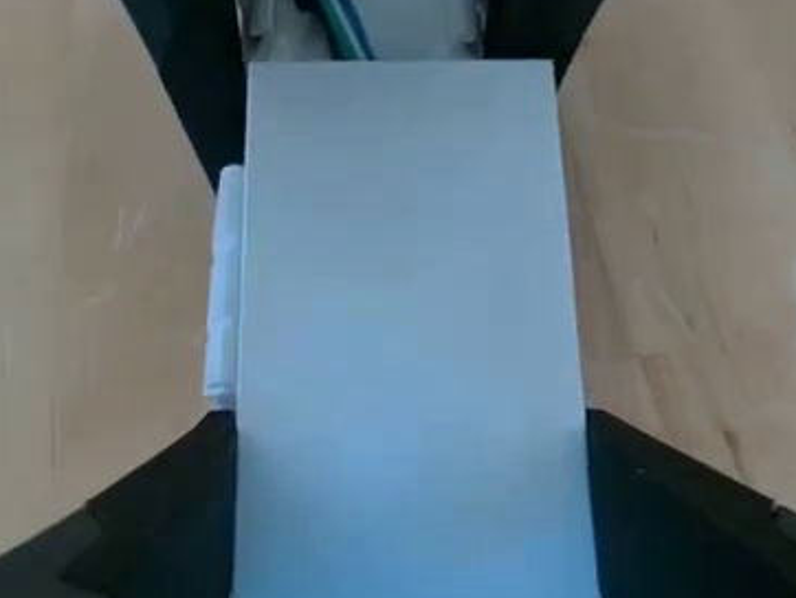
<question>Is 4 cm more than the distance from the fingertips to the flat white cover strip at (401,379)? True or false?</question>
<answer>true</answer>
